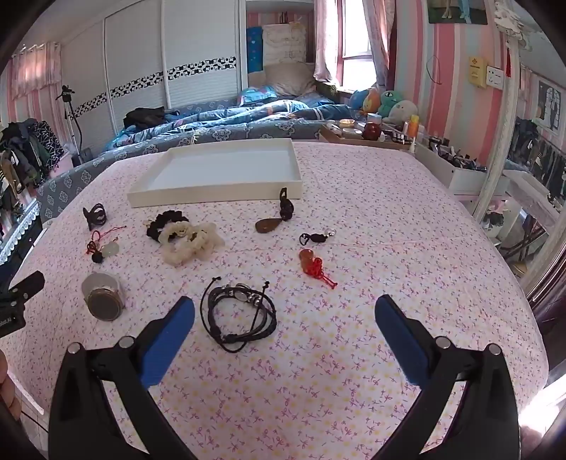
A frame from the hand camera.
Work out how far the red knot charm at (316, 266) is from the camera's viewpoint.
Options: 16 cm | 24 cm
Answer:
24 cm
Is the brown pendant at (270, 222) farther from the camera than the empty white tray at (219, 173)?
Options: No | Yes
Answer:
No
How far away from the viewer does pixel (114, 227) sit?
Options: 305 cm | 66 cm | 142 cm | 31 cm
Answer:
31 cm
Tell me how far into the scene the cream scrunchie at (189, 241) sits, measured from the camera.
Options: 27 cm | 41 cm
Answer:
27 cm
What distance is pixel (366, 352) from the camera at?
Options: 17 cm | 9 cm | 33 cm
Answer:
17 cm
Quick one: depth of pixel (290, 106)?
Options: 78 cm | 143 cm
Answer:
143 cm
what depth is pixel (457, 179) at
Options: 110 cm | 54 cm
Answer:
54 cm
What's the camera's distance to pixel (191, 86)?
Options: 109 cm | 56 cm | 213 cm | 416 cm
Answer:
213 cm
